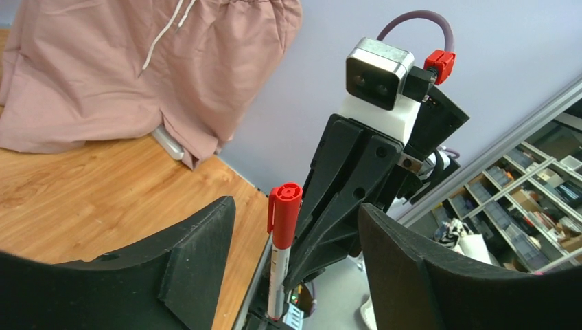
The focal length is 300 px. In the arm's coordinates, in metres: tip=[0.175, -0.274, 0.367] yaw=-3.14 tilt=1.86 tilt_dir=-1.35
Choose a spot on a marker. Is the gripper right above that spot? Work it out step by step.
Marker: pixel (285, 194)
Where the gripper would land: below the image
Error right in the image: about -0.012 m
Error up in the image: about -0.010 m, ignoring height (the point only appears above the landing spot because of the viewpoint)
Image right, in the arm's axes = (cos(yaw), sin(yaw)) = (cos(-3.14), sin(-3.14)) = (-1.000, -0.002)
Image up, in the arm's axes = (-sin(yaw), cos(yaw)) = (0.002, -1.000)
Move = error right * image right + error up * image up = -0.012 * (-1.000, -0.002) + (-0.010) * (0.002, -1.000) = (0.012, 0.010) m
New position = tip + move = (0.175, -0.274) + (0.012, 0.010) = (0.187, -0.264) m
Distance to move = sqrt(0.012^2 + 0.010^2) = 0.016 m
Lined up (within 0.02 m)? 0.016 < 0.02, so yes
